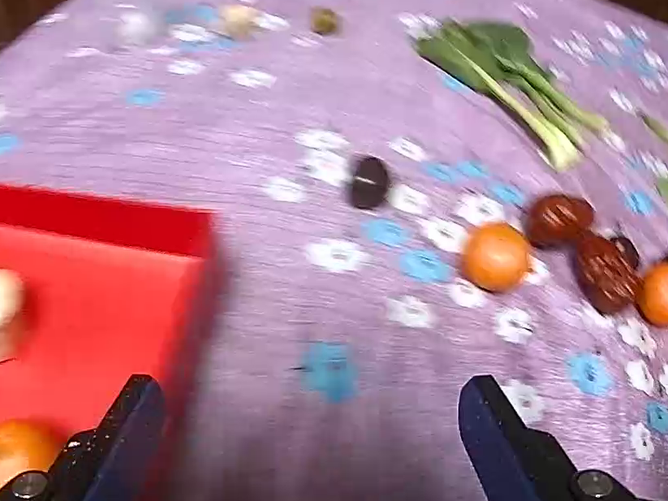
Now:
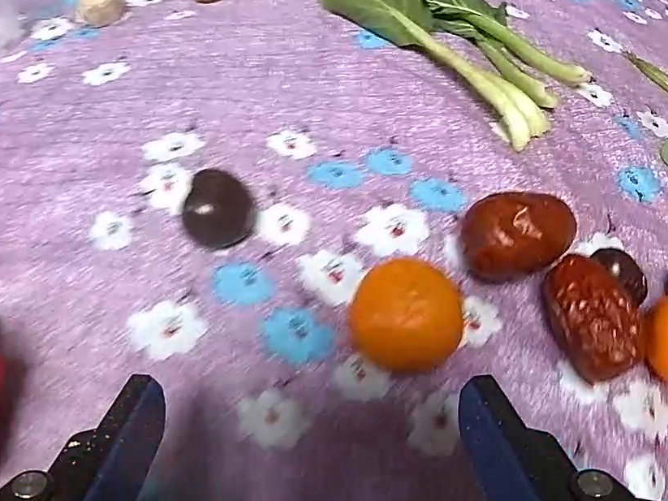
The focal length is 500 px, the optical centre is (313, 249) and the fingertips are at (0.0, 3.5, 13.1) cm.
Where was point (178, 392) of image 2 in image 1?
[350, 292]
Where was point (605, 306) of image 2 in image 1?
[614, 265]
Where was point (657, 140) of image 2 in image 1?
[655, 176]
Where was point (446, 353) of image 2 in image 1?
[516, 284]
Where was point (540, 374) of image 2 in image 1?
[571, 304]
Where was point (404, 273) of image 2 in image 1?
[497, 228]
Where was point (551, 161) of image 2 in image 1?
[579, 181]
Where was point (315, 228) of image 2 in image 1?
[429, 204]
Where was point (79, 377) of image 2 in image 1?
[274, 281]
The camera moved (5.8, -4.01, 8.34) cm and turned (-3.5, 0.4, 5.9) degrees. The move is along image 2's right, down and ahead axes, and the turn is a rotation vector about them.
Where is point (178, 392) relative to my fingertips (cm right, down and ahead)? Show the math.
Match in image 1: (350, 292)
Lens distortion: small
With the camera's turn undone = (350, 292) rotated by (3.5, -0.4, -5.9) degrees = (349, 258)
Shift in x = 349 - 178 = 171 px
Pixels from centre = 349 - 313 = 36 px
Depth = (focal length × move right - pixels from centre × move ahead) / shift = (500 × 5.8 - 36 × 8.34) / 171 = (2900 - 300.24) / 171 = 2599.76 / 171 = 15.2 cm
Right of the camera ≈ -4.3 cm
Down from the camera ≈ 4.6 cm
Offset = (right, down, depth) - fingertips = (-4.3, 4.6, 15.2) - (0.0, 3.5, 13.1) = (-4.3, 1.1, 2.1) cm
Between the fingers? no
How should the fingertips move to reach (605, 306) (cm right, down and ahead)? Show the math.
Match in image 1: (614, 265)
Lens distortion: too large to triangulate
Estimated depth ≈ 13.6 cm
Right of the camera ≈ 9.1 cm
Down from the camera ≈ 1.8 cm
Offset = (right, down, depth) - fingertips = (9.1, 1.8, 13.6) - (0.0, 3.5, 13.1) = (9.1, -1.7, 0.5) cm
Between the fingers? no
